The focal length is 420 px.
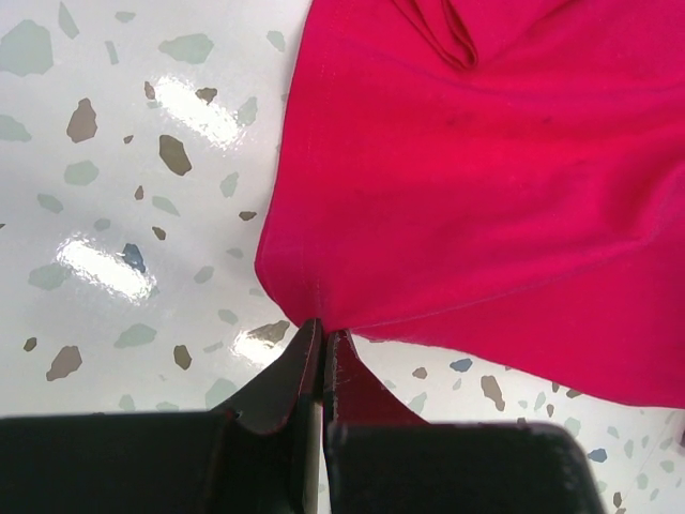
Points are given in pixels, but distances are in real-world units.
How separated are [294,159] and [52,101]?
11.5 centimetres

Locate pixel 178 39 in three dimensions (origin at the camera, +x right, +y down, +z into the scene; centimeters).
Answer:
(-8.4, -10.8, 20.2)

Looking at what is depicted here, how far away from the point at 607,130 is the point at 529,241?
90mm

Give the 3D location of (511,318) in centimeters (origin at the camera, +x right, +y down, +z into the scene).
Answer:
(10.7, 3.9, 27.6)

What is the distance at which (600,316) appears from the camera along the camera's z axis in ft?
0.96

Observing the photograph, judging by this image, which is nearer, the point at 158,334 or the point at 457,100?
the point at 158,334

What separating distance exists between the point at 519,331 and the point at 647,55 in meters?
0.20

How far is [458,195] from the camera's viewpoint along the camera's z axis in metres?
0.25

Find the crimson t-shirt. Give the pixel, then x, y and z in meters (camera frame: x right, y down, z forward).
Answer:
(482, 193), at (0.081, -0.041, 0.256)

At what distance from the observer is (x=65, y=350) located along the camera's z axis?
8.13 inches

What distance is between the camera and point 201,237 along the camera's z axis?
0.712ft

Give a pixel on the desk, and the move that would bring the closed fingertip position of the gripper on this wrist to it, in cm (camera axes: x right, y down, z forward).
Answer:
(107, 214), offset (-11.1, -4.7, 5.6)

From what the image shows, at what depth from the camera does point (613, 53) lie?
0.26m

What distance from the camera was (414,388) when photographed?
0.26m

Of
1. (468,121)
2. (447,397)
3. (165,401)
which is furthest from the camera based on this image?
(447,397)

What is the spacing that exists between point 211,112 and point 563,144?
213mm

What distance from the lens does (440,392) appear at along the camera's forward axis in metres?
0.27

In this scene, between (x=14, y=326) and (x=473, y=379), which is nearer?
(x=14, y=326)

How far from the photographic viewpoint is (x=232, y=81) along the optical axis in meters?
0.21
